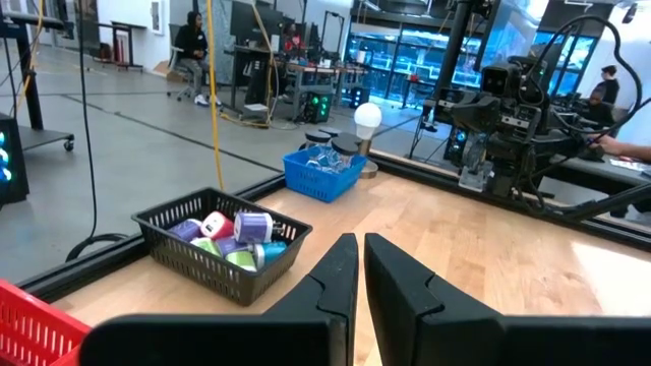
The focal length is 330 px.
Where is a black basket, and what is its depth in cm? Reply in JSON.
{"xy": [240, 284], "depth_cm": 29.7}
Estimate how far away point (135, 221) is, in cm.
32.6
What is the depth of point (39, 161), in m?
2.270
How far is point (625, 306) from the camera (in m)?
0.425
